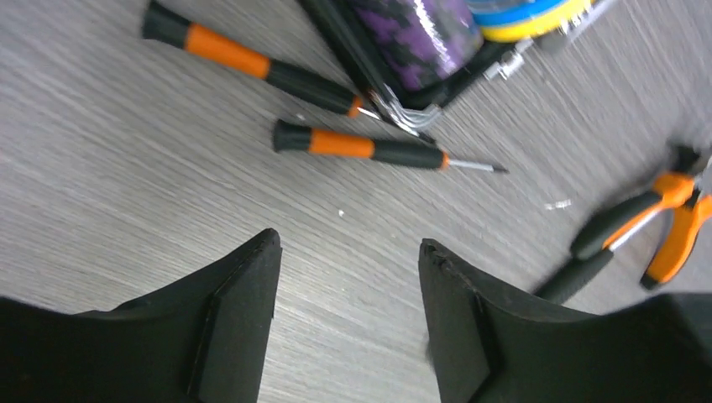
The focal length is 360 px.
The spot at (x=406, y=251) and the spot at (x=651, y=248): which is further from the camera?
The spot at (x=651, y=248) is further away.
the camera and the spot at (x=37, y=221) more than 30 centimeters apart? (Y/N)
N
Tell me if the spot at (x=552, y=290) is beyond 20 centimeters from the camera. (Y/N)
Y
